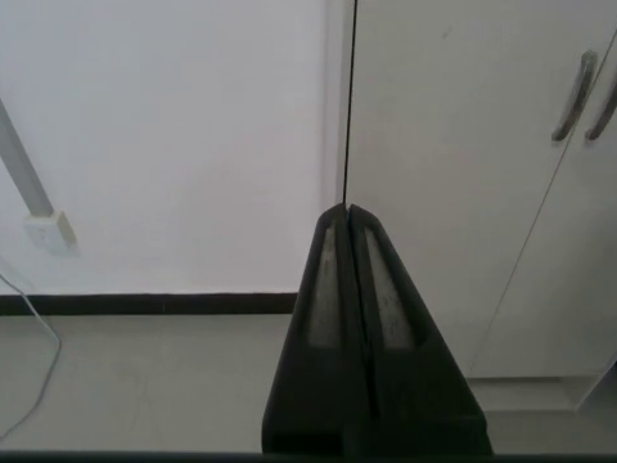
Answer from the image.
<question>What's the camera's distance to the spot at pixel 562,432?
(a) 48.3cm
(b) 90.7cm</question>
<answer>b</answer>
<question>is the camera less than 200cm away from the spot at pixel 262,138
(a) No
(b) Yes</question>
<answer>b</answer>
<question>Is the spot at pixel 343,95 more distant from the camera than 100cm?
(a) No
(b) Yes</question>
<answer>a</answer>
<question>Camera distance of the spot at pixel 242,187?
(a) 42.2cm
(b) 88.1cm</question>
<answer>b</answer>
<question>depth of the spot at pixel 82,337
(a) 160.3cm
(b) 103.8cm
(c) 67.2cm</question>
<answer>b</answer>
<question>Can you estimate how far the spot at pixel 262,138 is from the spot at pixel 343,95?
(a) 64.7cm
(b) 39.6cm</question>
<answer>b</answer>
